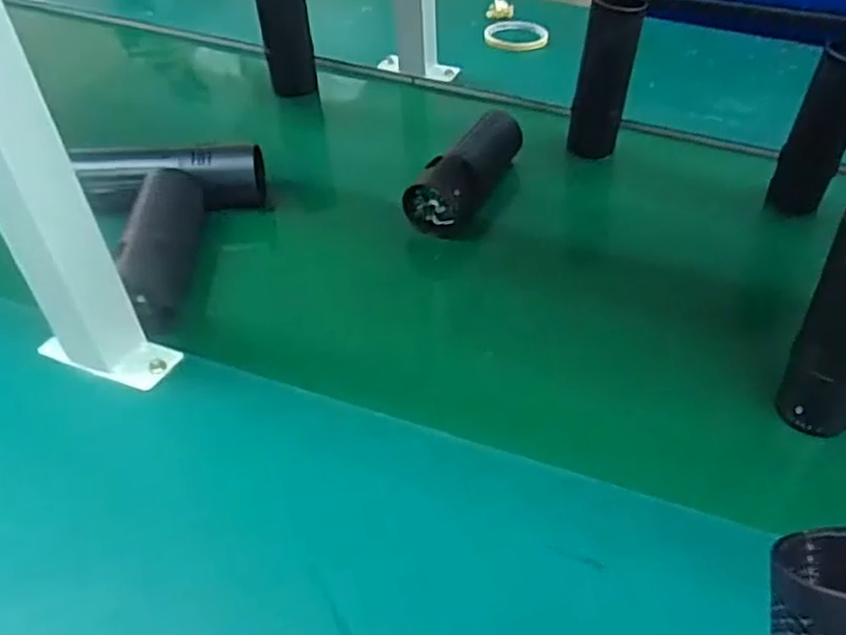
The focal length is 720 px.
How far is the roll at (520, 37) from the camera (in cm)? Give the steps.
Opposite edges: (483, 35), (549, 35)
Physical size ≈ 9.3 cm
Size in the image = 549 − 483 = 66 px
Depth = focal length × physical size / size in the image = 720 × 9.3 / 66 = 101.5 cm
